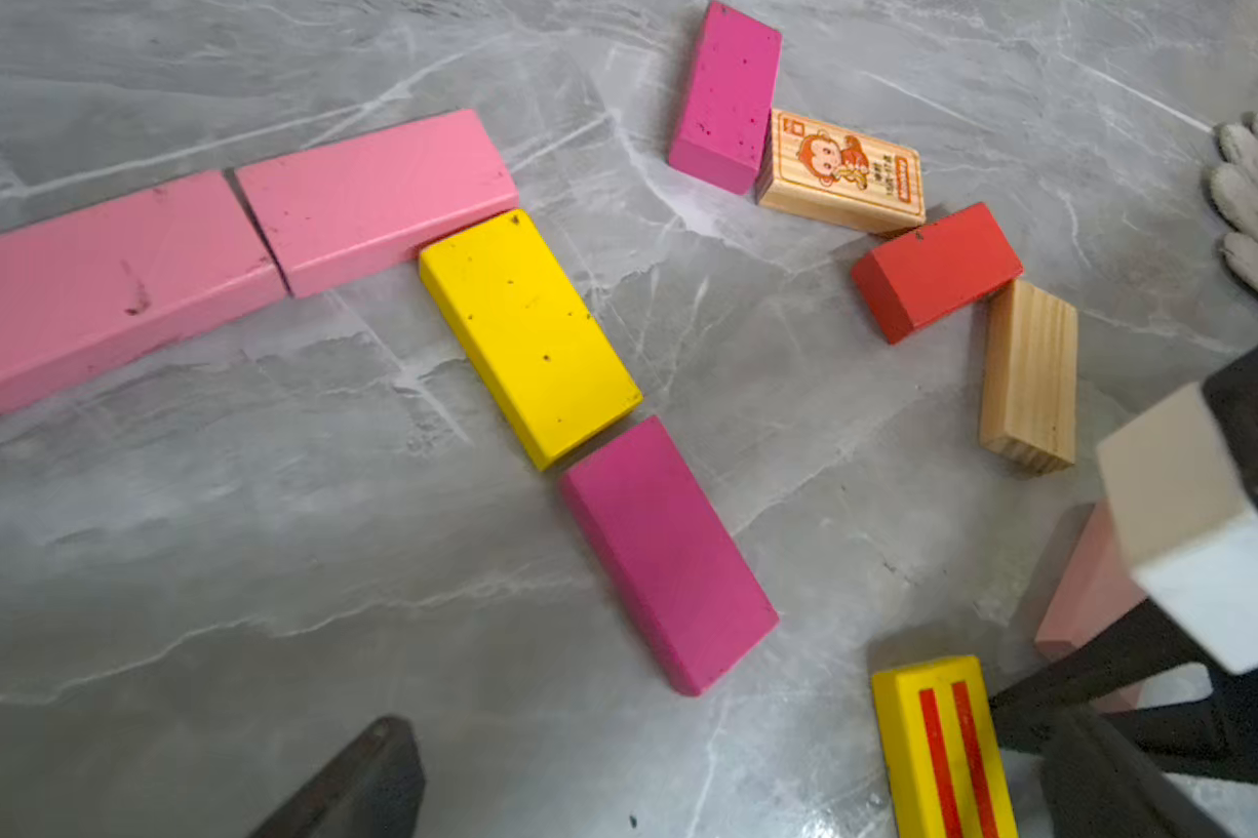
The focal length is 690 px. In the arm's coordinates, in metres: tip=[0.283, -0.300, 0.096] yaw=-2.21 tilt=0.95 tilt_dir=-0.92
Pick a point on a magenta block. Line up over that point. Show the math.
Magenta block: at (665, 550)
Going straight down, the gripper lands at: (603, 733)
Error right in the picture ≈ 0.009 m
Error up in the picture ≈ 0.039 m
Picture right, in the arm's axes = (cos(yaw), sin(yaw)) = (cos(-2.21), sin(-2.21)) = (-0.597, -0.803)
Picture up, in the arm's axes = (-sin(yaw), cos(yaw)) = (0.803, -0.597)
Move = error right × picture right + error up × picture up = 0.009 × (-0.597, -0.803) + 0.039 × (0.803, -0.597) = (0.026, -0.031) m
Goal = tip + move = (0.283, -0.300) + (0.026, -0.031) = (0.309, -0.331) m
Distance to move = √(0.026² + (-0.031)²) = 0.040 m
Lined up already (within 0.02 m)? 0.040 ≥ 0.02, so no
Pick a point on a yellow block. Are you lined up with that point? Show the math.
Yellow block: at (526, 334)
Going straight down, the gripper lands at: (603, 733)
Error right in the picture ≈ -0.031 m
Error up in the picture ≈ 0.087 m
Picture right, in the arm's axes = (cos(yaw), sin(yaw)) = (cos(-2.21), sin(-2.21)) = (-0.597, -0.803)
Picture up, in the arm's axes = (-sin(yaw), cos(yaw)) = (0.803, -0.597)
Move = error right × picture right + error up × picture up = -0.031 × (-0.597, -0.803) + 0.087 × (0.803, -0.597) = (0.088, -0.027) m
Goal = tip + move = (0.283, -0.300) + (0.088, -0.027) = (0.371, -0.327) m
Distance to move = √(0.088² + (-0.027)²) = 0.092 m
Lined up (within 0.02 m)? 0.092 ≥ 0.02, so no
